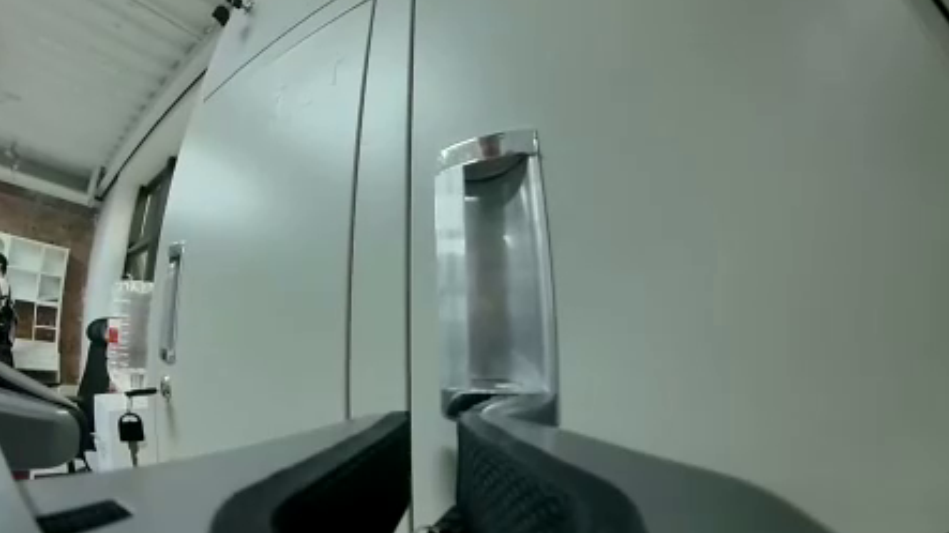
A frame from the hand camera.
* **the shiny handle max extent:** 9.6 centimetres
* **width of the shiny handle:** 4.1 centimetres
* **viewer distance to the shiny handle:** 11.0 centimetres
